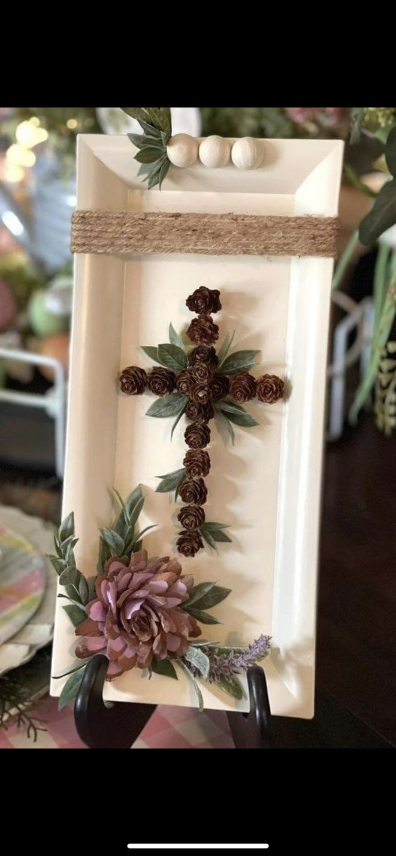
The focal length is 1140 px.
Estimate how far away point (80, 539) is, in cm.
79.9
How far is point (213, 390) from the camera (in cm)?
79.5
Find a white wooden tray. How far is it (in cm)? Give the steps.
Pixel: (257, 456)
Edge pixels: (197, 165), (227, 708)
Span in the image = √((227 − 197)² + (708 − 165)²) = 544 px
Actual span ≈ 38.5 cm
Distance from the camera = focal length × actual span / span in the image = 1140 × 38.5 / 544 = 80.7 cm
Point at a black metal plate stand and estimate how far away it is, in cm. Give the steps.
Pixel: (136, 717)
Edge pixels: (75, 711), (270, 717)
Span in the image = √((270 − 75)² + (717 − 711)²) = 195 px
Actual span ≈ 13.0 cm
Distance from the camera = focal length × actual span / span in the image = 1140 × 13.0 / 195 = 76.0 cm
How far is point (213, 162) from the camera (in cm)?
77.4
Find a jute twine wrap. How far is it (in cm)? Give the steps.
Pixel: (204, 234)
Edge pixels: (73, 231), (335, 236)
Span in the image = √((335 − 73)² + (236 − 231)²) = 262 px
Actual span ≈ 18.1 cm
Distance from the camera = focal length × actual span / span in the image = 1140 × 18.1 / 262 = 78.8 cm
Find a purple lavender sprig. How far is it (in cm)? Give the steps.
Pixel: (232, 659)
Edge pixels: (192, 673), (270, 646)
Span in the image = √((270 − 192)² + (673 − 646)²) = 83 px
Actual span ≈ 5.7 cm
Distance from the camera = focal length × actual span / span in the image = 1140 × 5.7 / 83 = 78.3 cm
